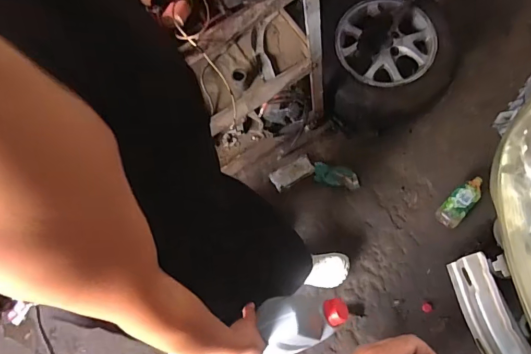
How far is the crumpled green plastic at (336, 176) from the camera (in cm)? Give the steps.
Edge pixels: (313, 171), (359, 182)
Physical size: about 18.3 cm
Apparent size = sqrt((359 - 313)^2 + (182 - 171)^2) = 47 px
Focal length: about 400 px
Distance from the camera = focal length * physical size / apparent size = 400 * 18.3 / 47 = 155.7 cm
